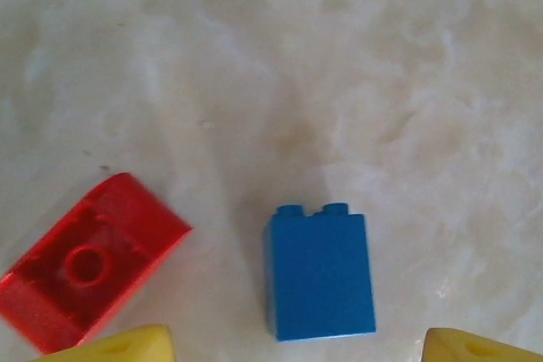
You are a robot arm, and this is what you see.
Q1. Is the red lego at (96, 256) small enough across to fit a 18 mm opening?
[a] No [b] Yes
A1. [a] No

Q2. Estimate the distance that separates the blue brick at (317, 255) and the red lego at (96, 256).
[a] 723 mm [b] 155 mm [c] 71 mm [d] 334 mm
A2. [c] 71 mm

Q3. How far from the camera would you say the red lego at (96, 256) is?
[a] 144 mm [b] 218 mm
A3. [a] 144 mm

